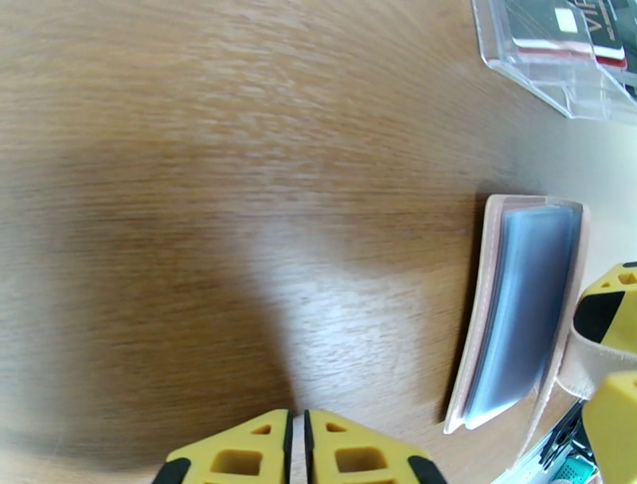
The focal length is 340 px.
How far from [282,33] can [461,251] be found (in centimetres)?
8.7

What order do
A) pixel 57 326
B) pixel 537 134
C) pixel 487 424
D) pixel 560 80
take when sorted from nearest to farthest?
pixel 57 326
pixel 560 80
pixel 537 134
pixel 487 424

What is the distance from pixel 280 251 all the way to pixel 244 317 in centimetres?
1.8

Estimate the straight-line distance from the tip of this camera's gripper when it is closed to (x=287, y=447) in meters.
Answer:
0.018

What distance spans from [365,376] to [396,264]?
0.037m

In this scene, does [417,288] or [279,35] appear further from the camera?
[417,288]

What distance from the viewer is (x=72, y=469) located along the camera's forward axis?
2.71 inches

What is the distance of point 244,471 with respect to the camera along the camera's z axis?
70 millimetres

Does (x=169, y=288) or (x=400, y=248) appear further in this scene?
(x=400, y=248)

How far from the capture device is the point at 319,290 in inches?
3.42

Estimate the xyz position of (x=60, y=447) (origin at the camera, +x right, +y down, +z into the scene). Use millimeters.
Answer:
(-74, 60, 66)

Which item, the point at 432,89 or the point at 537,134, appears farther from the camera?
the point at 537,134

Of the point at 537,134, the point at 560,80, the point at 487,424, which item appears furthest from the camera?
the point at 487,424

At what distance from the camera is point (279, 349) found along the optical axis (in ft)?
0.283

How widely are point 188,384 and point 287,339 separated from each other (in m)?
0.029

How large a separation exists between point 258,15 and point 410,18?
0.158 feet

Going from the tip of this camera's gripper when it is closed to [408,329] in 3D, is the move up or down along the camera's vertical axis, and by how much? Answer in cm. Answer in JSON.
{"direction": "up", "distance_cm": 2.3}

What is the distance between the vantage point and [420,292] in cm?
10.1

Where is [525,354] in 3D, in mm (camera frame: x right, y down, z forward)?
(98, 45, 116)

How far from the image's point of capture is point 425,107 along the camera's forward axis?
0.088m

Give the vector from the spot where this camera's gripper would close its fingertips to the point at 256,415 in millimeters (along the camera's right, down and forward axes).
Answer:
(-16, -1, -2)

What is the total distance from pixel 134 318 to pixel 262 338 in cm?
3.3

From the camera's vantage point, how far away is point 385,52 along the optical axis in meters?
0.079

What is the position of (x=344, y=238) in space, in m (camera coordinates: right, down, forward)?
(0.011, -0.003, 0.087)

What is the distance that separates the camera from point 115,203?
0.208ft

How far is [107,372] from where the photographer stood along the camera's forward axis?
0.070m

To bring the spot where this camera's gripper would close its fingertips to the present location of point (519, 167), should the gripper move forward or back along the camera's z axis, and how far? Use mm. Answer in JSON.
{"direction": "forward", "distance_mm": 21}
